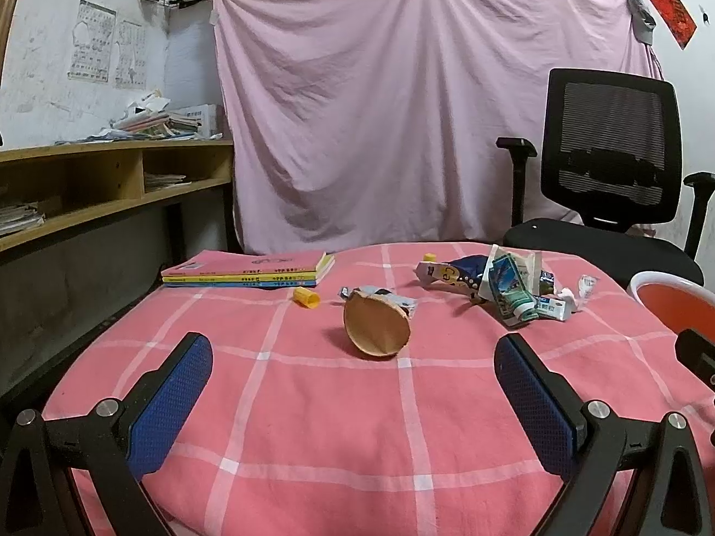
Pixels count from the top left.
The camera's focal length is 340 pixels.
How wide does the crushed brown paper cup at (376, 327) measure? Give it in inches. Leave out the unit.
2.0
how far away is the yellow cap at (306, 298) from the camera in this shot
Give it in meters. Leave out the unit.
0.318
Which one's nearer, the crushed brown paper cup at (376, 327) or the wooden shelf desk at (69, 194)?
crushed brown paper cup
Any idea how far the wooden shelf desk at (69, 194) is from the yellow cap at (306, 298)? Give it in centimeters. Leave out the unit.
83.2
